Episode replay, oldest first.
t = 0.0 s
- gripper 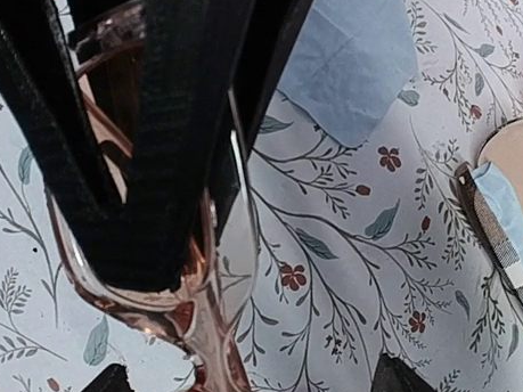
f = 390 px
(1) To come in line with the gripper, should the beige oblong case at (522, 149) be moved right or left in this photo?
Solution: Left.
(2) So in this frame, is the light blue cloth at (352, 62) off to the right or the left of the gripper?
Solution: Right.
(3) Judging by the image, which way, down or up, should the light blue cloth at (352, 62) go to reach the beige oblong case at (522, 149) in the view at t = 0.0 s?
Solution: Down.
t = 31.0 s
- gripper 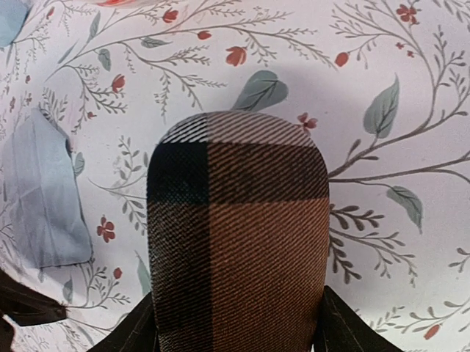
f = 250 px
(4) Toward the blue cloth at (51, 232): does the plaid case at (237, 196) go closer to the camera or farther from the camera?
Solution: Farther.
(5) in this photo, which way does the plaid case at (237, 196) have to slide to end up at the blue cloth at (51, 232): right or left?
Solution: Left.
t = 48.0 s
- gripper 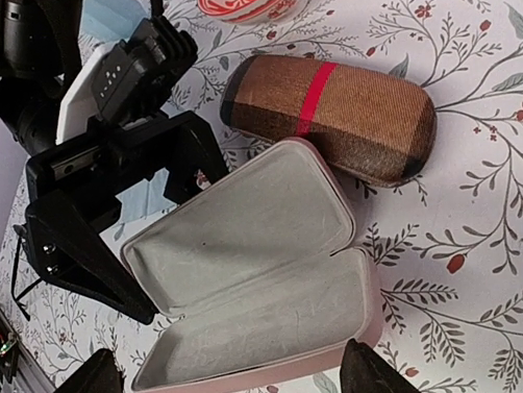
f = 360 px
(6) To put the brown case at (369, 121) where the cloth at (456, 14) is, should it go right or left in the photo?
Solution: Right.
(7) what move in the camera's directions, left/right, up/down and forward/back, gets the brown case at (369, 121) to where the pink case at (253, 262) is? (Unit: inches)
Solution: 2.3 in to the left, 3.1 in down, 1.4 in forward.
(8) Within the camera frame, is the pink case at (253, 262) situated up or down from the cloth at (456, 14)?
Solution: Down.
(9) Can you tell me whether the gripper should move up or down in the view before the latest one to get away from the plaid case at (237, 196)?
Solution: Down.
